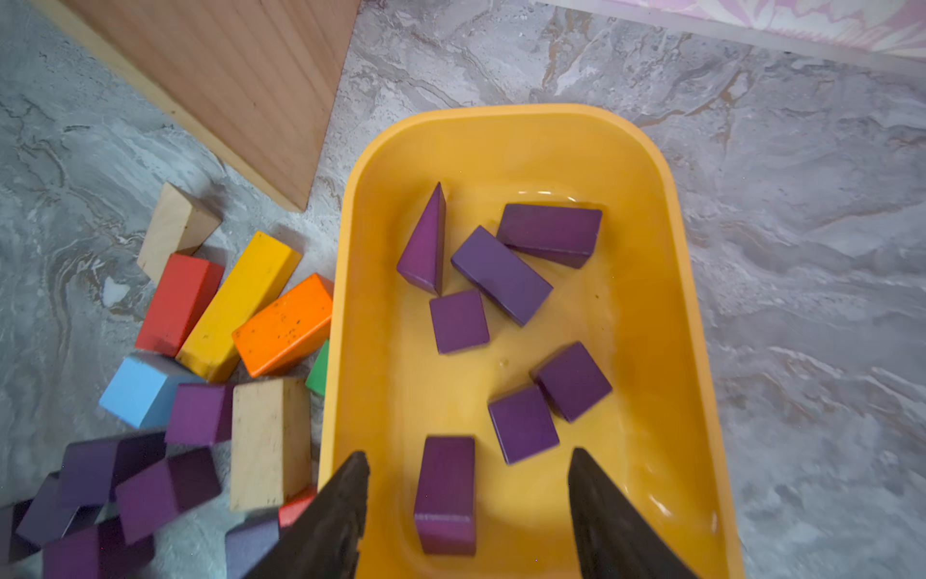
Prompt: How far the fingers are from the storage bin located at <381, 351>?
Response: The fingertips are 11 centimeters from the storage bin located at <381, 351>.

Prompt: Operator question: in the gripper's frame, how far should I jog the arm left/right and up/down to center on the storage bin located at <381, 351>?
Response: In gripper coordinates, pointing the fingers straight at the storage bin located at <381, 351> calls for a shift of 5 centimeters left and 3 centimeters down.

